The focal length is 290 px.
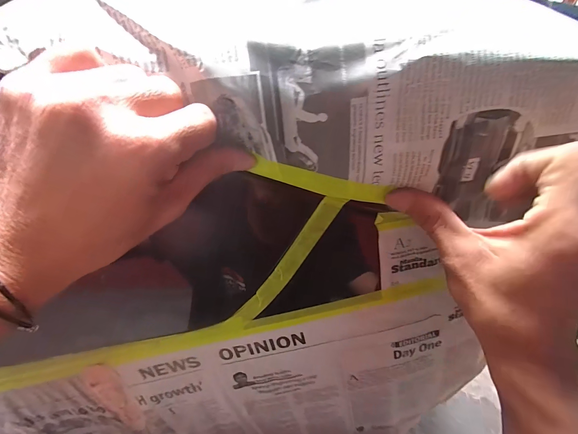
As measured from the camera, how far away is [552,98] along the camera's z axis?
193 mm

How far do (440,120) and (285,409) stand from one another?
35.9 centimetres

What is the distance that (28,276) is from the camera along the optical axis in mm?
141

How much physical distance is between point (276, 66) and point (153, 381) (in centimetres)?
33.3

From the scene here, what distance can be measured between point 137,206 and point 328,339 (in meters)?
0.236

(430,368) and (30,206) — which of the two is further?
(430,368)

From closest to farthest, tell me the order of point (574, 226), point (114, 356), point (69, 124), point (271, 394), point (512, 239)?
1. point (69, 124)
2. point (574, 226)
3. point (512, 239)
4. point (114, 356)
5. point (271, 394)

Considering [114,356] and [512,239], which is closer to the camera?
[512,239]

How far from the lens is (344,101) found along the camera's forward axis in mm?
180

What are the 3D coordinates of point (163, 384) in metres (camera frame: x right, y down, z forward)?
(-0.138, 0.185, 0.318)

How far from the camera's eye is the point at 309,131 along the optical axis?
0.188 metres

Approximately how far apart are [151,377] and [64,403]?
0.117 meters

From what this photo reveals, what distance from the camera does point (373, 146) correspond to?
197mm

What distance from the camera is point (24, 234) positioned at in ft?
0.441

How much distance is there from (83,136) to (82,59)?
63mm

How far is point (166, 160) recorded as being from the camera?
0.140 m

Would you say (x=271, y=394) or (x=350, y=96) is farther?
(x=271, y=394)

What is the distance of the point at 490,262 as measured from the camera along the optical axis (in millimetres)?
186

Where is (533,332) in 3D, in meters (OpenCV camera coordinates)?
(0.149, 0.070, 0.176)

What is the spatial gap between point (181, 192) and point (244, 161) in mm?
49

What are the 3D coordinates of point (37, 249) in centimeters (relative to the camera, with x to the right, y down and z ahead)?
(-12.1, 1.6, 13.9)

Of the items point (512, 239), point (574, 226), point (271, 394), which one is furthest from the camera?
point (271, 394)

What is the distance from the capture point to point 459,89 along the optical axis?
0.613 feet
